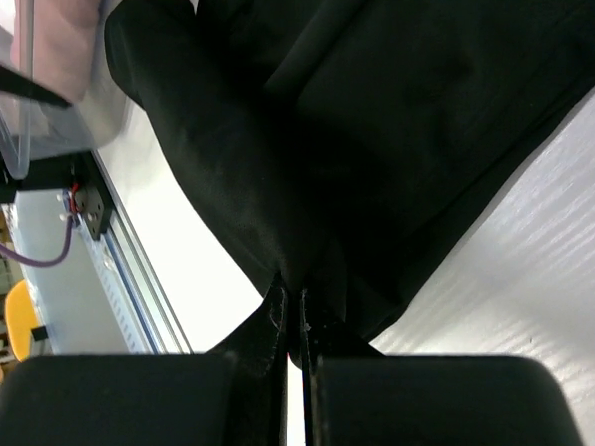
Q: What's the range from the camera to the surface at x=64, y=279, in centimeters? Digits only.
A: 60.8
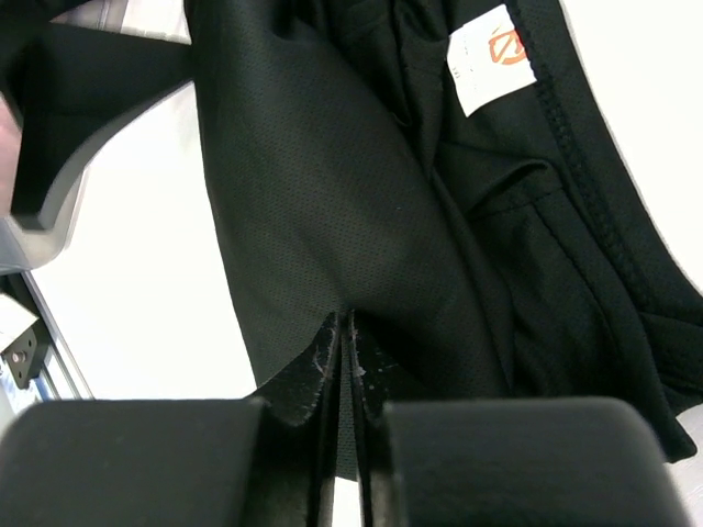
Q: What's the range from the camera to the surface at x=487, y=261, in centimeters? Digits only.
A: 13.9
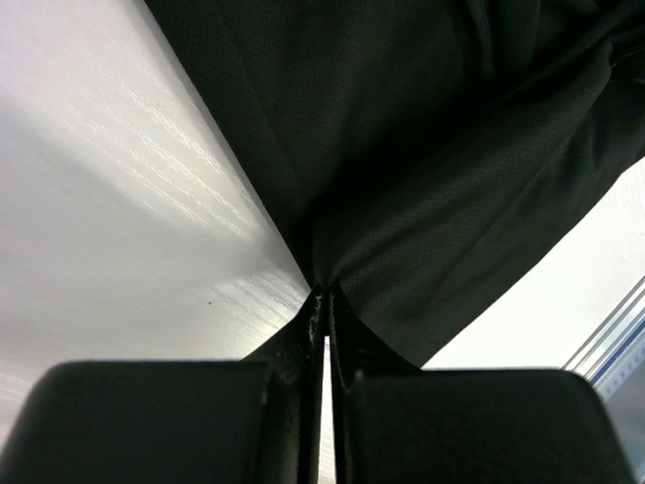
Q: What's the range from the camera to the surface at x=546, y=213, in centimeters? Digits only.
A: 19.3
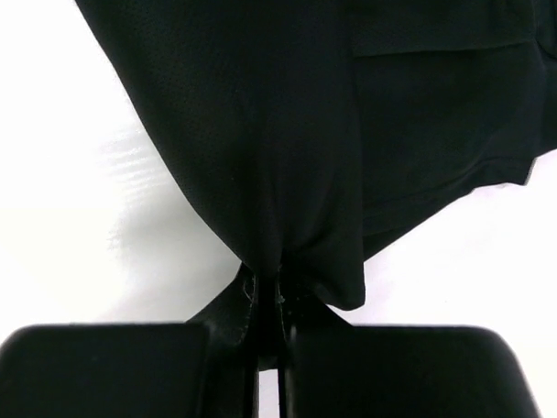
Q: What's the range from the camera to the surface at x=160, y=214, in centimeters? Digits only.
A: 14.3
